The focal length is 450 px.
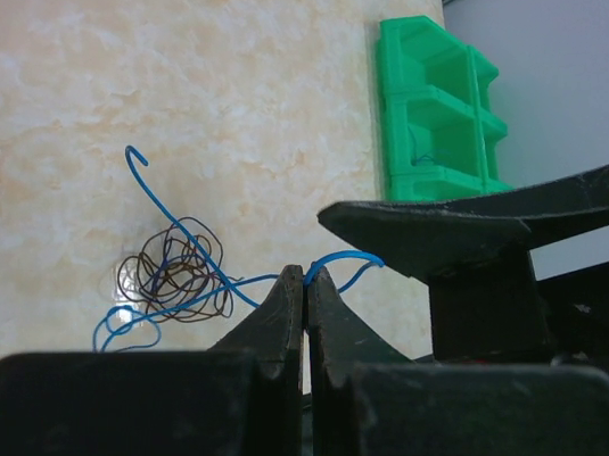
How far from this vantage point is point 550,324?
18.1cm

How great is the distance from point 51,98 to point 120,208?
10.4 cm

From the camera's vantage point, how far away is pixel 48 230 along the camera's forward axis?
34.5 cm

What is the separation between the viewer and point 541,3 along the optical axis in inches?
32.32

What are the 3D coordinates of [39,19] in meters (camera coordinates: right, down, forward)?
(-0.218, -0.171, 0.356)

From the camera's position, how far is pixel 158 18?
1.420 feet

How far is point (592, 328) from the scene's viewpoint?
0.564 ft

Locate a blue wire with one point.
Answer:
[232,284]

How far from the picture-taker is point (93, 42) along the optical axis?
1.265 feet

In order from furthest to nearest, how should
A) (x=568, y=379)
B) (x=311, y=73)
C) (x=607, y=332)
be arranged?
(x=311, y=73), (x=607, y=332), (x=568, y=379)

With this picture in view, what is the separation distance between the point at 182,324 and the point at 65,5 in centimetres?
29.8

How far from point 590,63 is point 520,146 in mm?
176

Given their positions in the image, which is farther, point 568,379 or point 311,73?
point 311,73

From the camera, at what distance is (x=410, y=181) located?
0.626m

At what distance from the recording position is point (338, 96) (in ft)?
2.008

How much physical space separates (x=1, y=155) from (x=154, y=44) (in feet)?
0.582

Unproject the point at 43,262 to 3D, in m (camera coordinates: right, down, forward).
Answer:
(-0.201, 0.026, 0.340)

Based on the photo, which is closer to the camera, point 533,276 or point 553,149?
point 533,276
